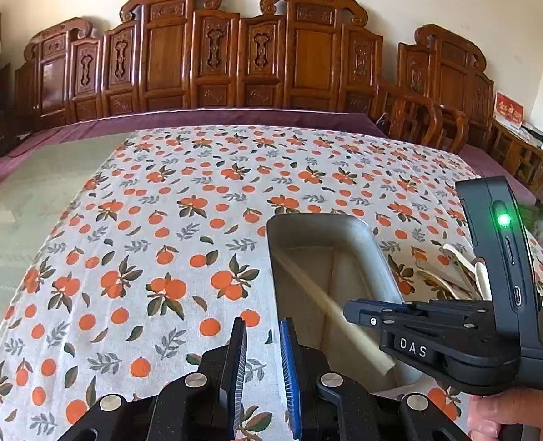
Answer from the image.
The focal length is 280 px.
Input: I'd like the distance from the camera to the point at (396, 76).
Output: The point at (396, 76) is at a depth of 125 cm.
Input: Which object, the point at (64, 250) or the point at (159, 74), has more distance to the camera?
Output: Of the point at (64, 250) and the point at (159, 74), the one sitting further away is the point at (159, 74).
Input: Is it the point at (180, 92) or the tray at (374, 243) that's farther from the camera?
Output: Between the tray at (374, 243) and the point at (180, 92), the one that lies farther from the camera is the point at (180, 92).
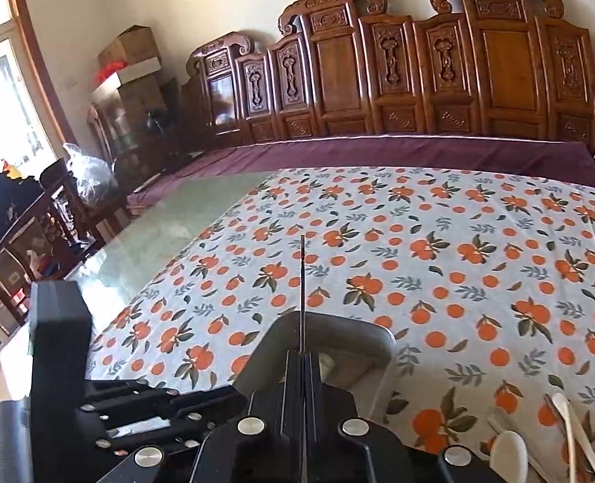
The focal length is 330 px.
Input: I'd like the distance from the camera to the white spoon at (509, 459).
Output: The white spoon at (509, 459) is at a depth of 16 cm.
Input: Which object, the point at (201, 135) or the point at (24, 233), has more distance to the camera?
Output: Of the point at (201, 135) and the point at (24, 233), the one sitting further away is the point at (201, 135).
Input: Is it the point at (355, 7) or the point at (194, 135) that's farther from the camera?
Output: Between the point at (194, 135) and the point at (355, 7), the one that lies farther from the camera is the point at (194, 135).
